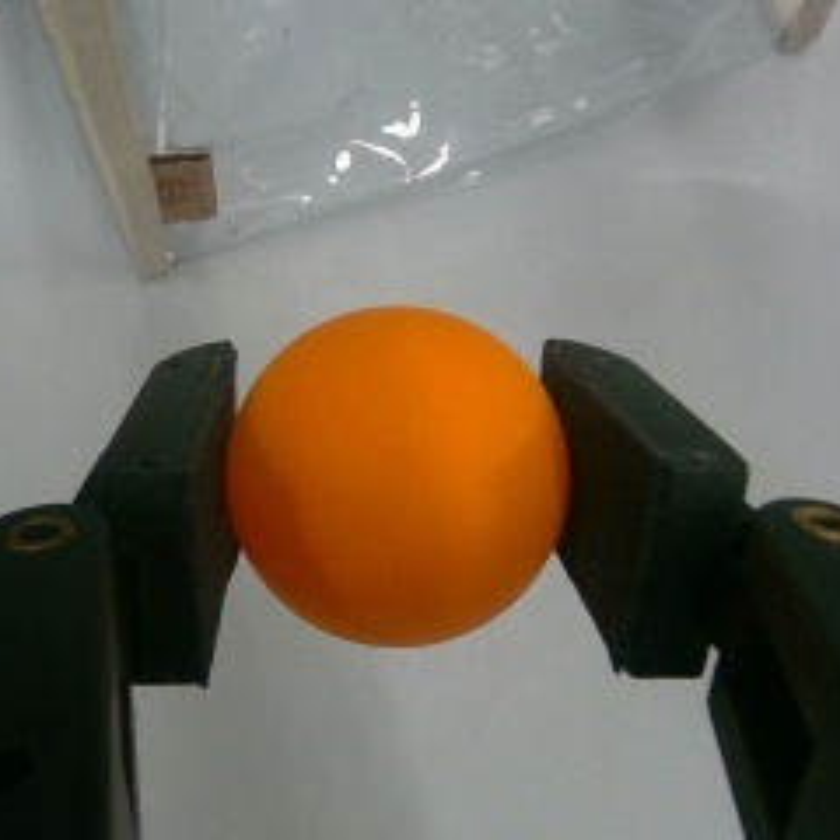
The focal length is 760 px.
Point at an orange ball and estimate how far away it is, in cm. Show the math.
Position in the image: (397, 474)
Edges: (229, 476), (568, 476)
Apparent span = 568 - 229 = 339 px
Physical span ~ 4.1 cm
Distance from the camera = focal length * physical span / apparent span = 760 * 4.1 / 339 = 9.2 cm
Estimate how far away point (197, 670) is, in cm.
8.2
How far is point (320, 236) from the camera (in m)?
0.263
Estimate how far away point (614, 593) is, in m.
0.084
